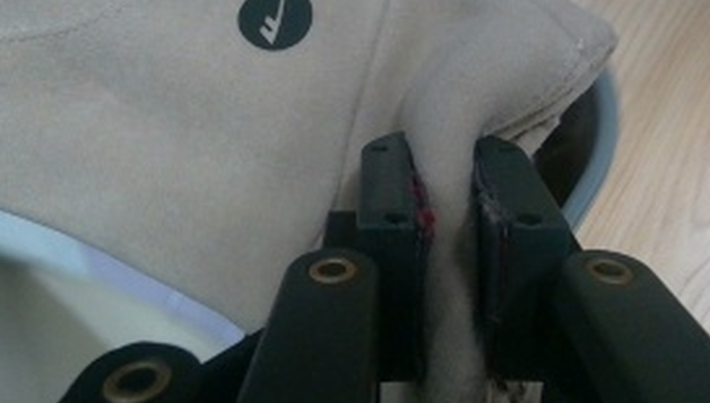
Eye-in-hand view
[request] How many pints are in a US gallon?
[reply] 8 pints
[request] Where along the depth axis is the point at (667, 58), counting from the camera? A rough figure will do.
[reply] 213 millimetres
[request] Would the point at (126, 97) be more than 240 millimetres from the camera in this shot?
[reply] no
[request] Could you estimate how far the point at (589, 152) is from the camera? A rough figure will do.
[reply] 114 millimetres
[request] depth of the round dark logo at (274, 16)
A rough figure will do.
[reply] 130 millimetres
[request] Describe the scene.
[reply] A dark two-jawed gripper is closed around a fold of beige fabric that has a round dark logo on it. The fabric lies over what looks like a rounded container with a grey-blue rim. A light wood-grain surface is visible on the right.
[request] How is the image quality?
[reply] Dim and slightly blurry
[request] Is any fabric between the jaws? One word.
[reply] Yes
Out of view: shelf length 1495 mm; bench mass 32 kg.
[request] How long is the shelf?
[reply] 1495 mm
